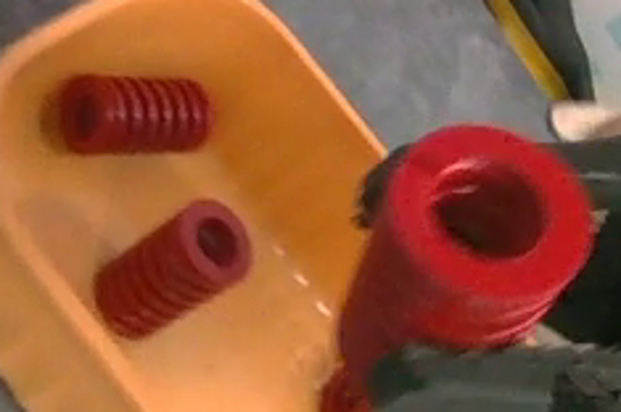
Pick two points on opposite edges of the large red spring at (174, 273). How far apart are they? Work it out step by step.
True size ≈ 2.7 cm
Edge pixels: (151, 234), (194, 307)
Apparent size = sqrt((194 - 151)^2 + (307 - 234)^2) = 85 px
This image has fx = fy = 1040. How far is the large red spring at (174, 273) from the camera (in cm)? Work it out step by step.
Distance from the camera = focal length * true size / apparent size = 1040 * 2.7 / 85 = 33.0 cm
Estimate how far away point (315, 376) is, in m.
0.403
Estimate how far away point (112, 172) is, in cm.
38.7
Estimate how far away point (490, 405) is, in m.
0.153
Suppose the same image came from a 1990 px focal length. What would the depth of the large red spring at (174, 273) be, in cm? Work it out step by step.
Distance from the camera = focal length * true size / apparent size = 1990 * 2.7 / 85 = 63.2 cm
